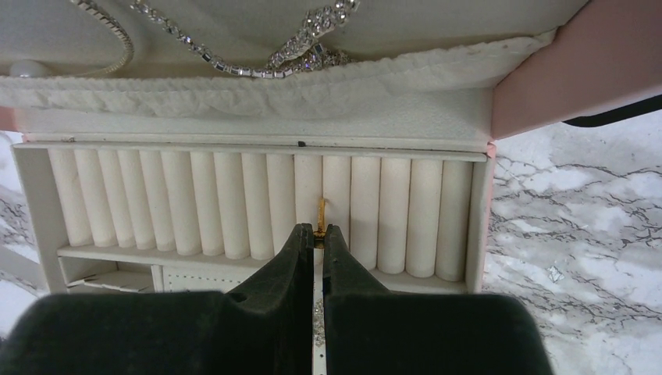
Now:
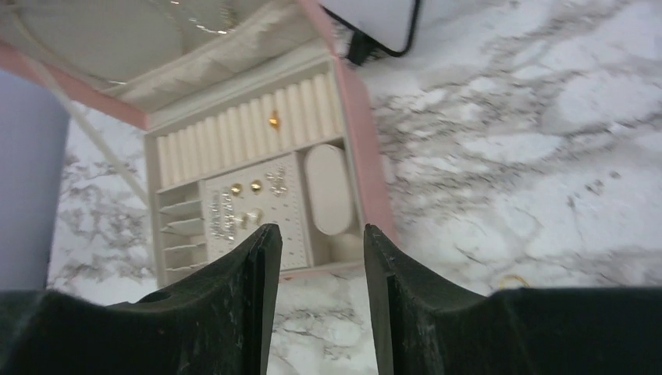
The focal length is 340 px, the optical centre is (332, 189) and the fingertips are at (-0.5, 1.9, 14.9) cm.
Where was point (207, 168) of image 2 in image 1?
[164, 234]
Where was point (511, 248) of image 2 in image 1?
out of view
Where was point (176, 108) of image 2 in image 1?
[100, 118]
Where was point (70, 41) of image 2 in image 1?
out of view
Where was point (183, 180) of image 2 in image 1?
[113, 242]
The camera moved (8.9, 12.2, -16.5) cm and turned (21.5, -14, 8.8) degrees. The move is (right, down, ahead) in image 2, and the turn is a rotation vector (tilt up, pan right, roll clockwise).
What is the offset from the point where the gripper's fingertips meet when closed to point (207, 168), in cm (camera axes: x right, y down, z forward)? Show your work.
Same point in image 1: (164, 234)
Lens distortion: small
Without the rotation = (164, 234) rotated by (-21.5, 14, -8.8) degrees = (262, 389)
Shift in y = 389 − 168 = 221 px
Pixels from centre = 389 − 189 = 200 px
Depth = (focal length × move down − pixels from centre × move ahead) ÷ shift = (340 × 12.2 − 200 × (-16.5)) ÷ 221 = (4148 − (-3300)) ÷ 221 = 7448 ÷ 221 = 33.7 cm
Right of the camera = (x − centre x) × depth ÷ focal length = (207 − 332) × 33.7 ÷ 340 = -12.4 cm
Down from the camera = (y − centre y) × depth ÷ focal length = (168 − 189) × 33.7 ÷ 340 = -2.1 cm
From the fingertips = (right, down, depth) − fingertips = (-12.4, -2.1, 33.7) − (-0.5, 1.9, 14.9) = (-11.9, -4.0, 18.8) cm
Between the fingers? no
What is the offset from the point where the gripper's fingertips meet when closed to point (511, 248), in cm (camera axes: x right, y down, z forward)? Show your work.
Same point in image 1: out of view, so can't triangulate
Estimated depth ≈ 28.3 cm
Right of the camera = (x − centre x) × depth ÷ focal length = (511 − 332) × 28.3 ÷ 340 = 14.9 cm
Down from the camera = (y − centre y) × depth ÷ focal length = (248 − 189) × 28.3 ÷ 340 = 4.9 cm
From the fingertips = (right, down, depth) − fingertips = (14.9, 4.9, 28.3) − (-0.5, 1.9, 14.9) = (15.4, 3.0, 13.4) cm
Between the fingers? no
